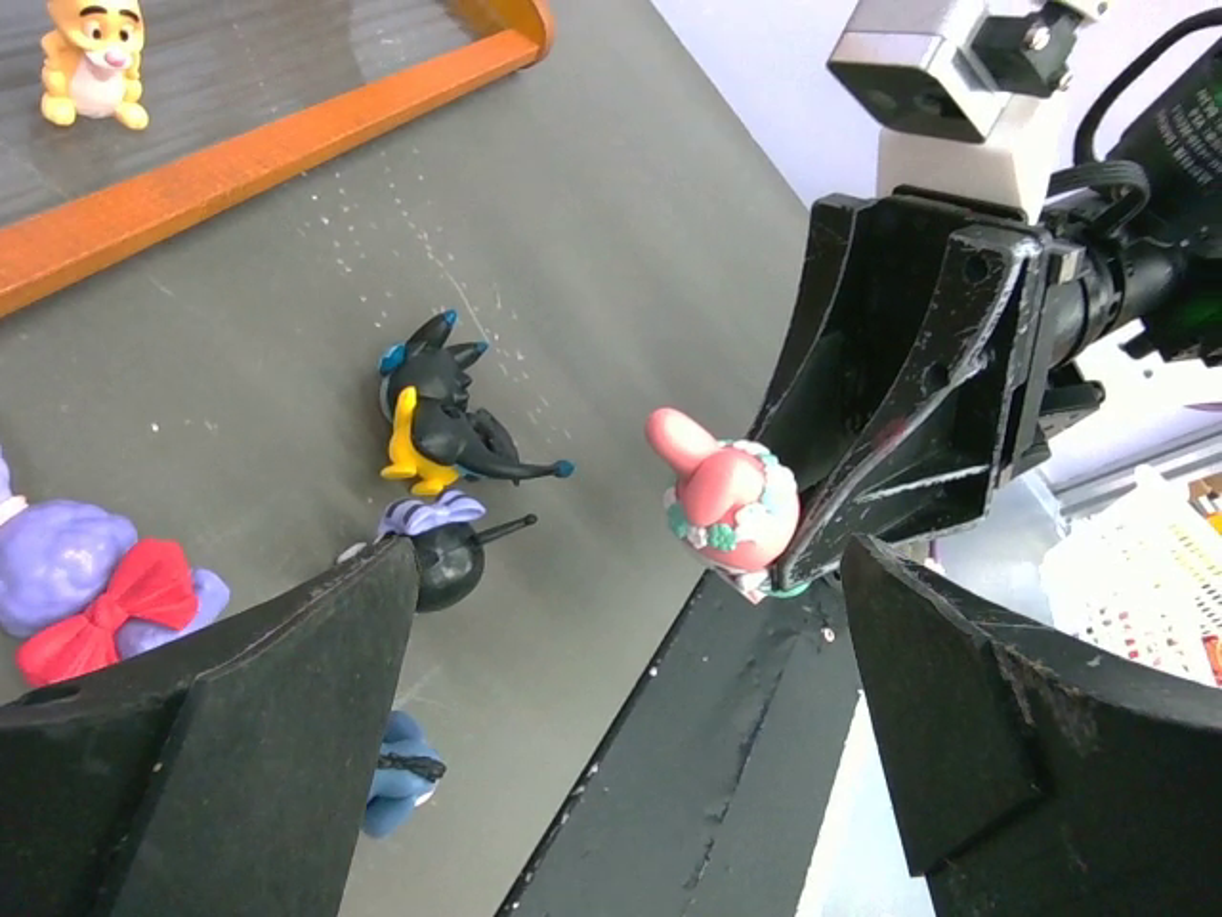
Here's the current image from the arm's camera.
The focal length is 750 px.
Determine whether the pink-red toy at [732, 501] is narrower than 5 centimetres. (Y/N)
Y

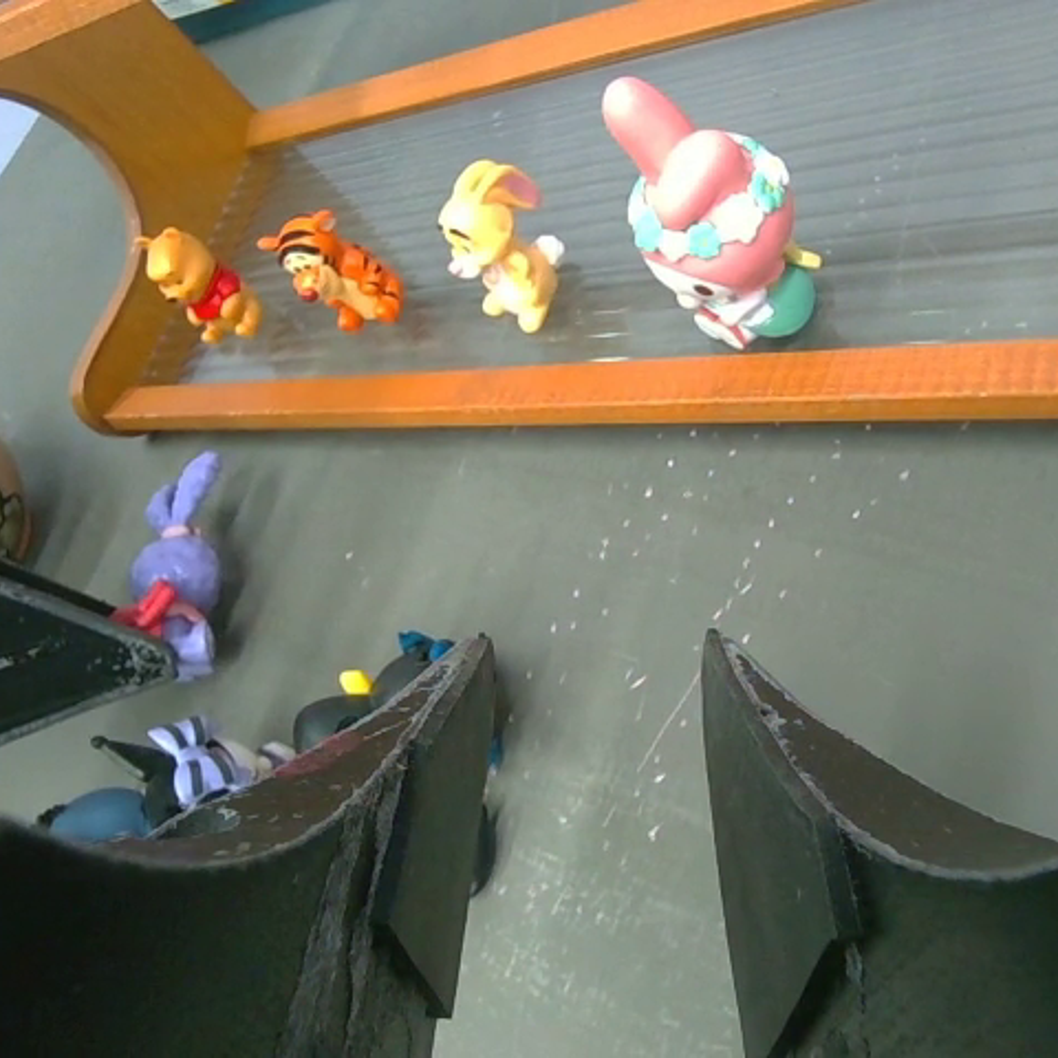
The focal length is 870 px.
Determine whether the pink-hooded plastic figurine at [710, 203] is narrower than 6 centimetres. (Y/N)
Y

